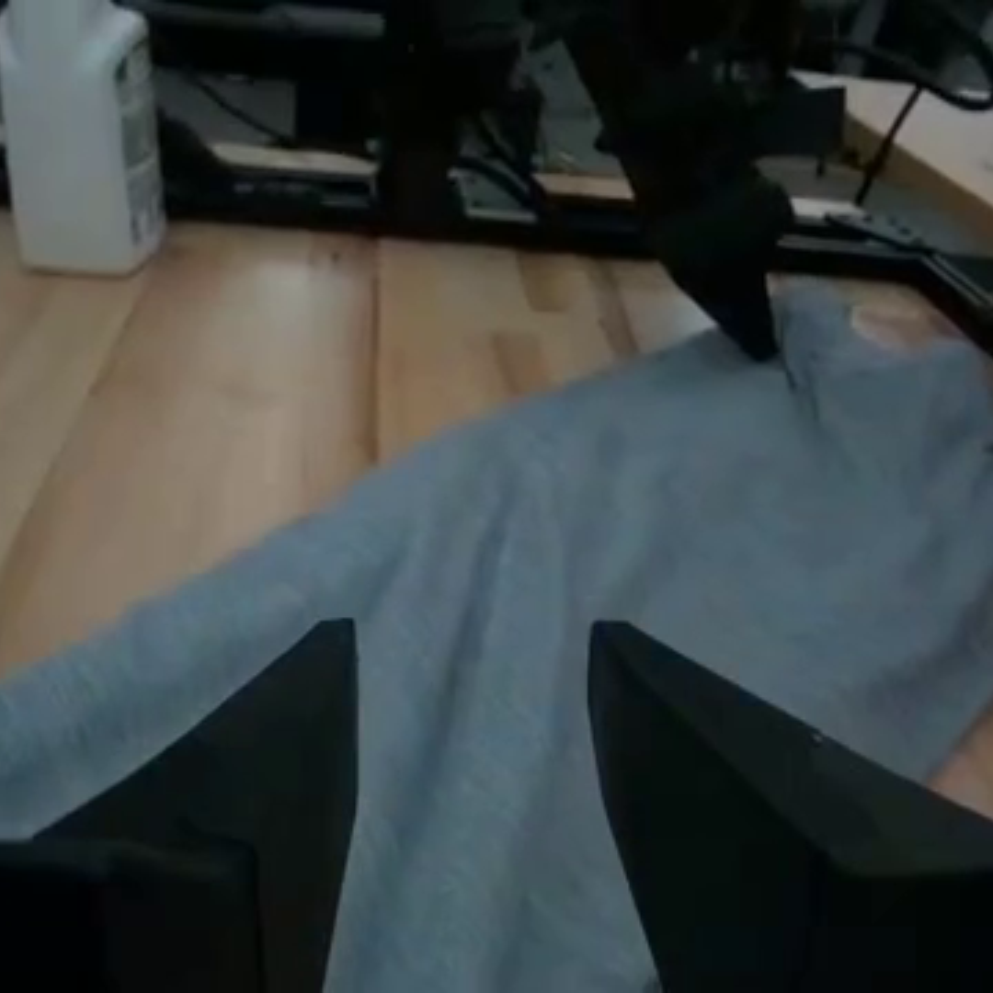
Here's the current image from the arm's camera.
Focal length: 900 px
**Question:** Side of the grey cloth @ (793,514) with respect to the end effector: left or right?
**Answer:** right

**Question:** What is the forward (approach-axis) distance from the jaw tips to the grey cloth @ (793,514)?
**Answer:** roughly 26.1 cm

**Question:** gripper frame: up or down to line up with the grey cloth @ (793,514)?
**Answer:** down

